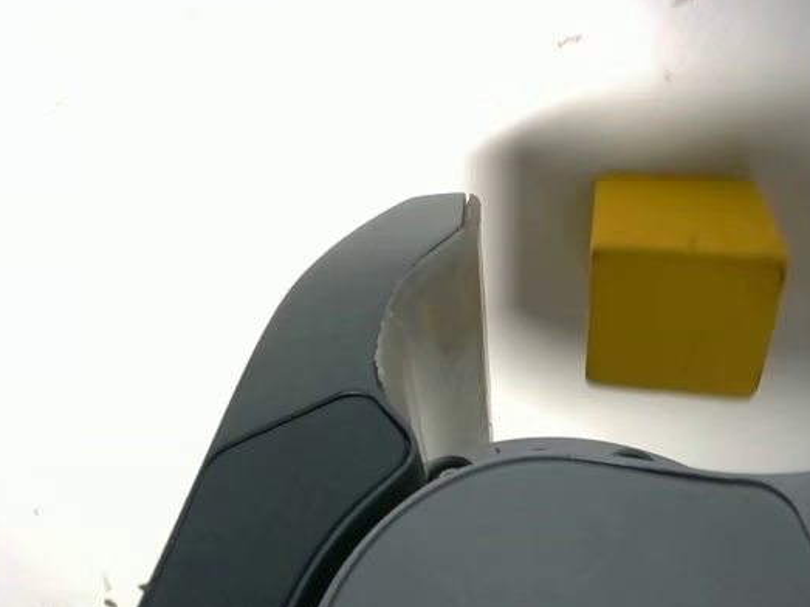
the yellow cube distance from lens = 12.5 cm
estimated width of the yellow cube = 3.9 cm
